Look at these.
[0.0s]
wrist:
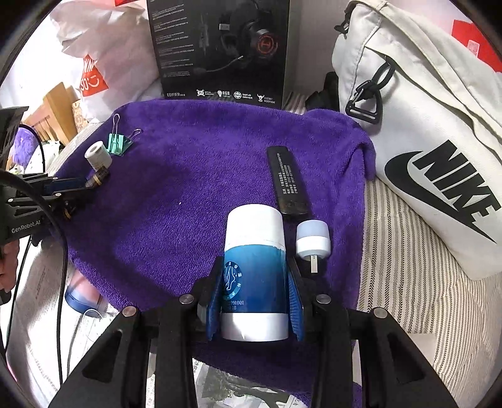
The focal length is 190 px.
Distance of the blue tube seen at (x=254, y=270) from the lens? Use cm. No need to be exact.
It's 9 centimeters away.
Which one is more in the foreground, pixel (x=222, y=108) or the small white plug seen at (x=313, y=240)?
The small white plug seen at (x=313, y=240) is in front.
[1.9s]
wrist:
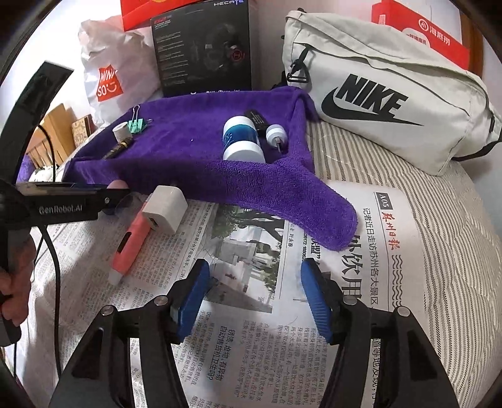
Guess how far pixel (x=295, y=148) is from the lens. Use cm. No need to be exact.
Depth: 15 centimeters.
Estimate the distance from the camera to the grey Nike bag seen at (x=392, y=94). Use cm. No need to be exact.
It's roughly 16 centimeters from the lens.
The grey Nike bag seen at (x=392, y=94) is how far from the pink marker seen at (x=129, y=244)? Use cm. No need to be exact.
About 31 centimeters.
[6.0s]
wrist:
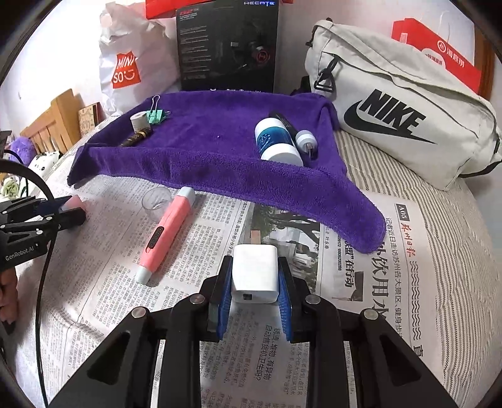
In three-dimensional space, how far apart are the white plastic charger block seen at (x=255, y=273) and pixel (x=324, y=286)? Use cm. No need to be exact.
roughly 5 centimeters
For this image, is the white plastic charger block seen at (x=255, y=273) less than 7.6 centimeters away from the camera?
No.
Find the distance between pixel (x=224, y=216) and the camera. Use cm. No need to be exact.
Looks like 15 centimeters.
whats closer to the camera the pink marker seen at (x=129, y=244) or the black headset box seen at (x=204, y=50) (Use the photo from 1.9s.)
the pink marker
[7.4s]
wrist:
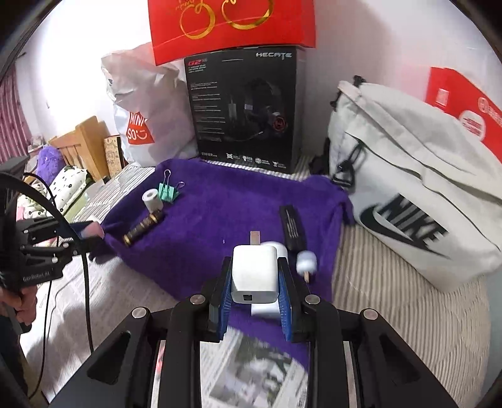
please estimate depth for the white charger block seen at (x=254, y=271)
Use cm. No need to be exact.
That's 10 centimeters.
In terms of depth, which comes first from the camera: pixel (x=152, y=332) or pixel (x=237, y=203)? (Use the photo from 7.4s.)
It looks like pixel (x=152, y=332) is nearer.
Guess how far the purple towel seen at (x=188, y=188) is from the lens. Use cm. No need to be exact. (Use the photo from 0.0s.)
Maybe 16 centimeters.
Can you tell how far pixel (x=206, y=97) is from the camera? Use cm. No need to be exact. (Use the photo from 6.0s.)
I'd say 29 centimeters.
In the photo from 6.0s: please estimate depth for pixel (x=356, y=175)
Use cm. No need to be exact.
I'd estimate 20 centimeters.
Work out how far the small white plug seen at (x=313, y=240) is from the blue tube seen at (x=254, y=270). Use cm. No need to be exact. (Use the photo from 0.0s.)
Close to 4 centimeters.
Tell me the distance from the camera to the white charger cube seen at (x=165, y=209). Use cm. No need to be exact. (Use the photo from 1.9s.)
About 13 centimeters.
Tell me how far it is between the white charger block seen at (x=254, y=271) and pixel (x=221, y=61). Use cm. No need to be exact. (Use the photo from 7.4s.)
About 32 centimeters.
